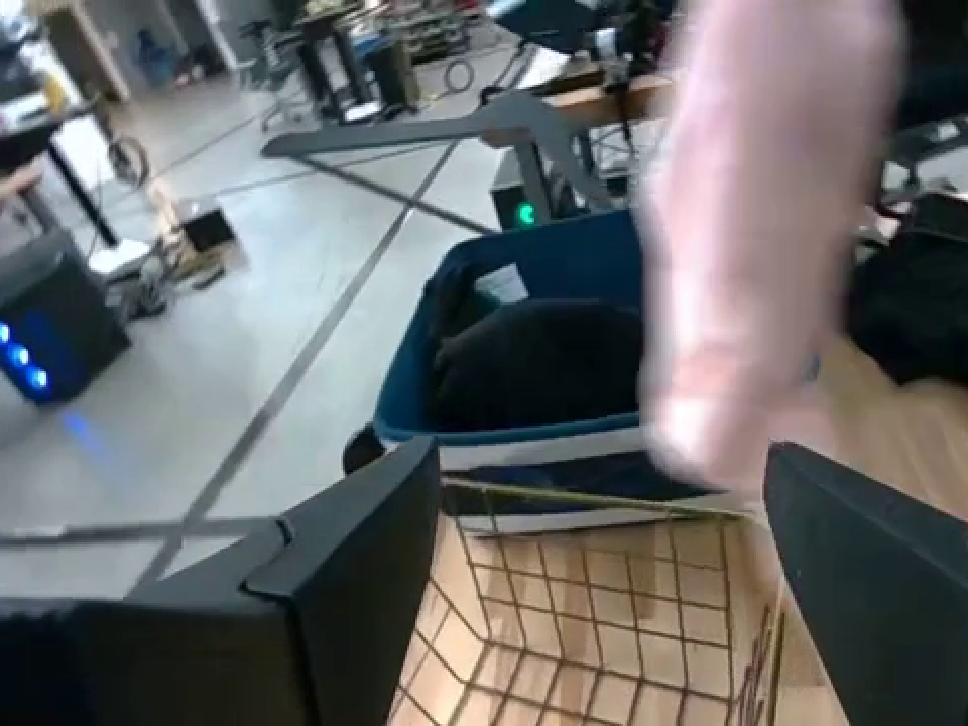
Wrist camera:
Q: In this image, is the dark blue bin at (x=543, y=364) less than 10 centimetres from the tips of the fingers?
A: no
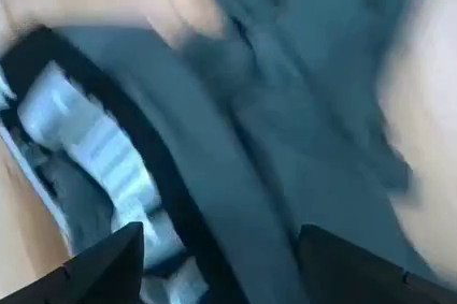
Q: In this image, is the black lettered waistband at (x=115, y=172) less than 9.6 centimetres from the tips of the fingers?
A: yes
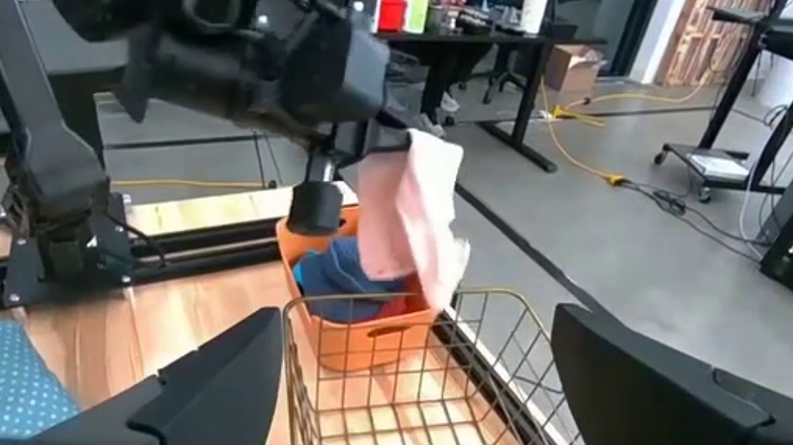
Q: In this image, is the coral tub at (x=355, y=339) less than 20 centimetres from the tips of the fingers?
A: no
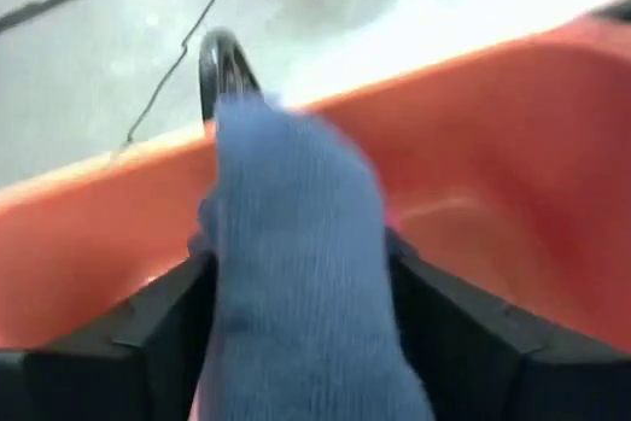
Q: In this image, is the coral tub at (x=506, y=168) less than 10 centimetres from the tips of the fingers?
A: yes
